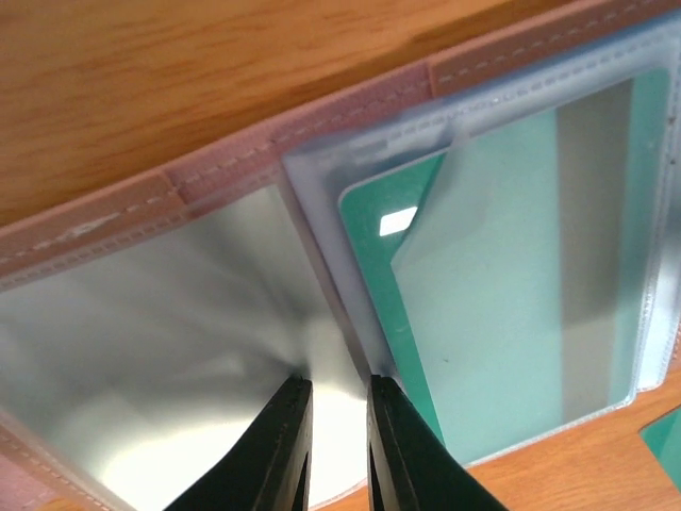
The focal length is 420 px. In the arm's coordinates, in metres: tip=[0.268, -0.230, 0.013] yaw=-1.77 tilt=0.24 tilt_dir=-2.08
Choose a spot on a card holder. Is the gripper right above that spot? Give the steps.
Card holder: pixel (162, 204)
Where the gripper would land: (338, 394)
Offset right in the image ≈ -0.030 m
Offset up in the image ≈ 0.050 m
Image right, in the arm's axes = (cos(yaw), sin(yaw)) = (cos(-1.77), sin(-1.77)) = (-0.198, -0.980)
Image up, in the arm's axes = (-sin(yaw), cos(yaw)) = (0.980, -0.198)
Move = offset right × image right + offset up × image up = -0.030 × (-0.198, -0.980) + 0.050 × (0.980, -0.198) = (0.055, 0.019) m
New position = tip + move = (0.268, -0.230) + (0.055, 0.019) = (0.323, -0.211) m
Length of the move = √(0.055² + 0.019²) = 0.058 m
Lined up (within 0.02 m)? 0.058 ≥ 0.02, so no
